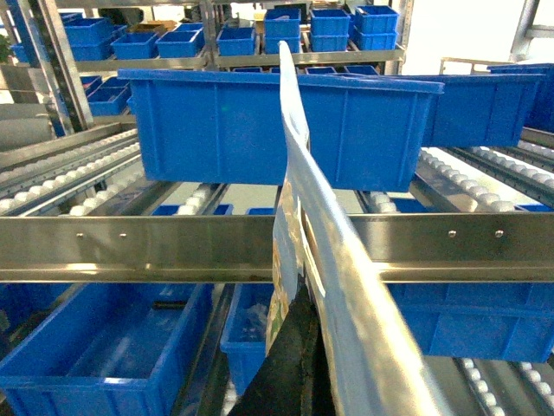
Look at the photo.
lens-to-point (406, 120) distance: 51 cm.
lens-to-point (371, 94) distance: 49 cm.
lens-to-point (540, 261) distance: 44 cm.
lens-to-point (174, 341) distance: 79 cm.
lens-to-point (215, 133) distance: 53 cm.
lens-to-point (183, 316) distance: 87 cm.
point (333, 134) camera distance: 52 cm.
